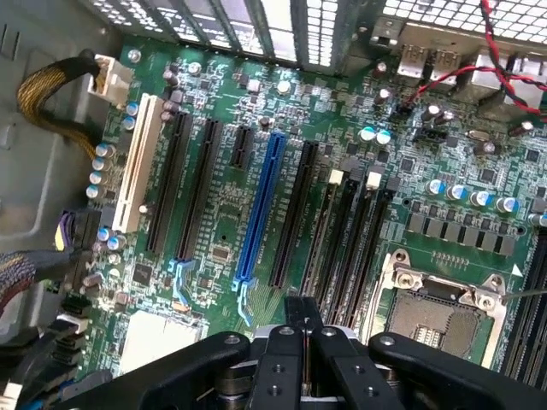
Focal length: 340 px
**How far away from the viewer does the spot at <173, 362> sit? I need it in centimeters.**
8.9 centimeters

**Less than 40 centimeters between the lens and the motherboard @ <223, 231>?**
yes

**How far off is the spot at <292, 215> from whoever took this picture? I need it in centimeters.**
19.8 centimeters

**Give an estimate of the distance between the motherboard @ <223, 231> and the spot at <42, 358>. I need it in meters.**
0.137 meters

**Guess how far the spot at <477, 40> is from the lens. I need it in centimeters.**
16.2 centimeters

